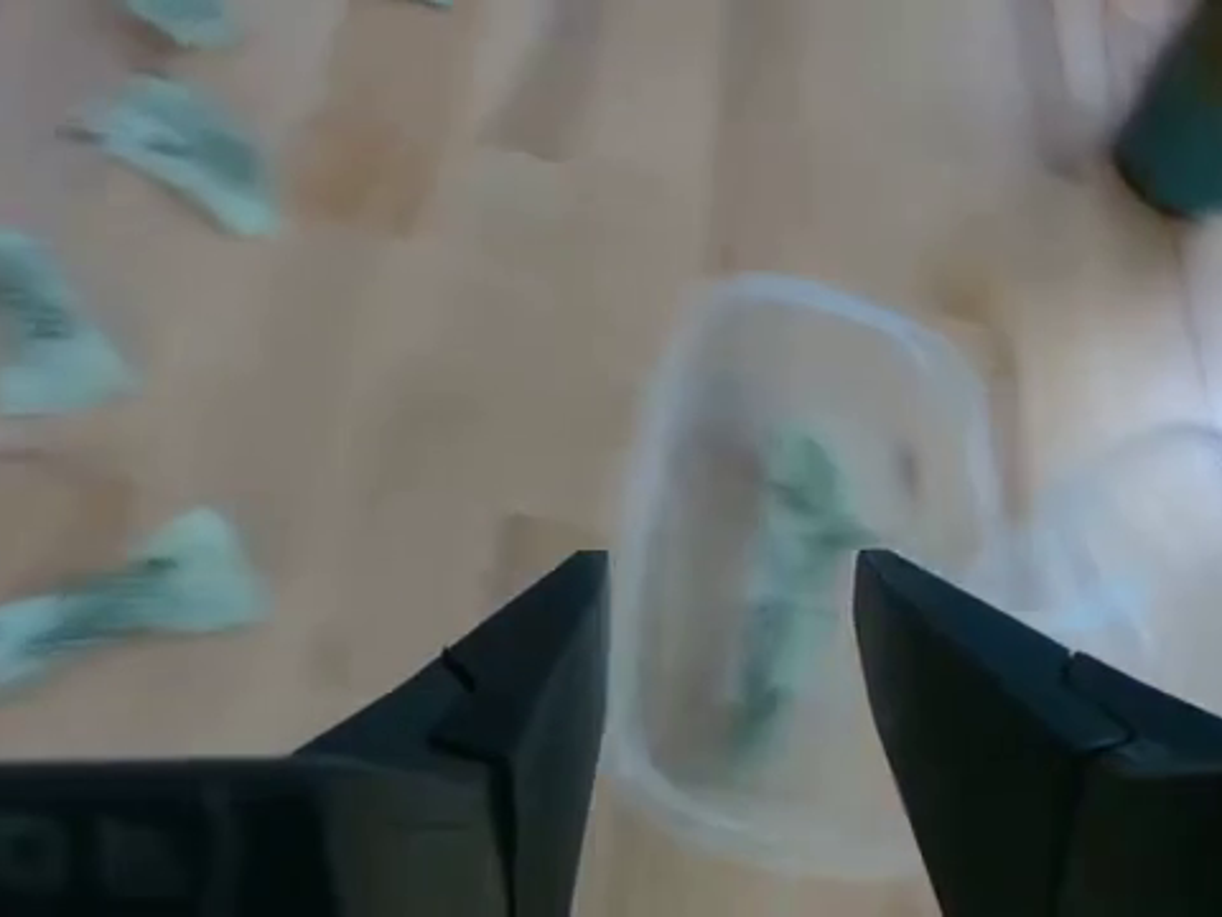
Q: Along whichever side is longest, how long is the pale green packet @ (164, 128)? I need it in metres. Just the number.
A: 0.054
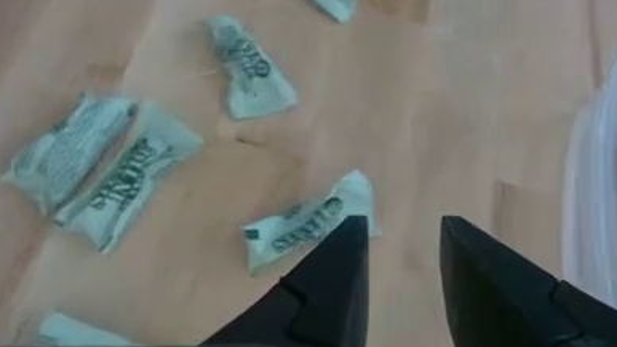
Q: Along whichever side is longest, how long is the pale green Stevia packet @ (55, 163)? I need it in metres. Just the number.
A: 0.047
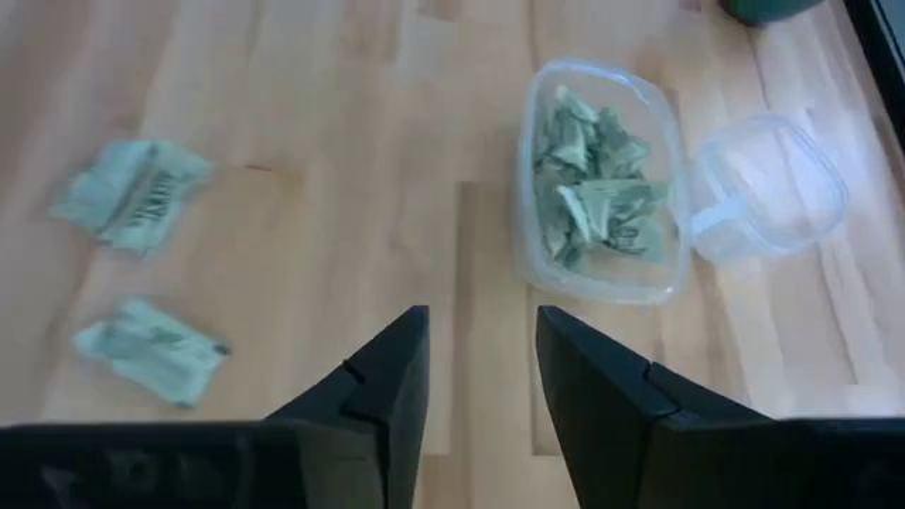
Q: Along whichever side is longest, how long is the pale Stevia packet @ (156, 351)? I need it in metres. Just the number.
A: 0.053
